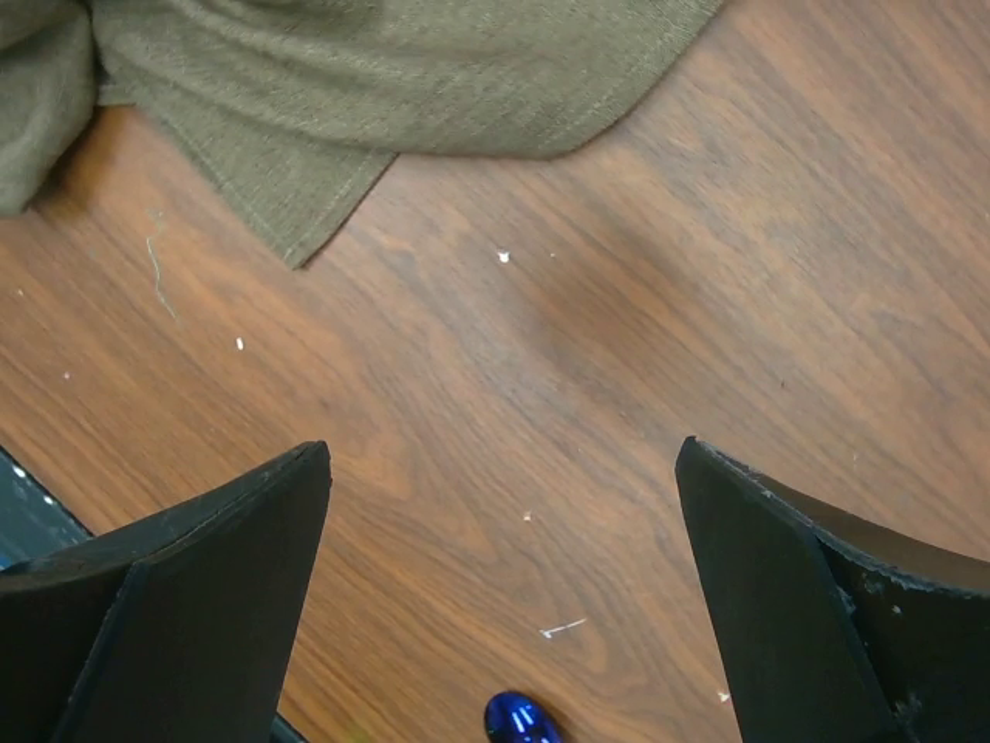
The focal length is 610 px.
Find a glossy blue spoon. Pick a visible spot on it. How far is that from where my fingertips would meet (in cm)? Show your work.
Where the fingertips would meet: at (501, 454), depth ≈ 14.9 cm
Glossy blue spoon: at (514, 719), depth ≈ 30.9 cm
Ahead = object depth - fingertip depth = 30.9 - 14.9 = 16.0 cm
Right of the fingertips ≈ 0.5 cm
Down from the fingertips ≈ 15.5 cm
Straight-line distance = √(ahead² + right² + down²) = √(16.0² + 0.5² + 15.5²) = 22.3 cm
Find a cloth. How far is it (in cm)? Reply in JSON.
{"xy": [294, 99], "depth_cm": 25.1}
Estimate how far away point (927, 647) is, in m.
0.061
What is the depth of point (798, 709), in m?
0.088
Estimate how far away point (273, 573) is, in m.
0.113
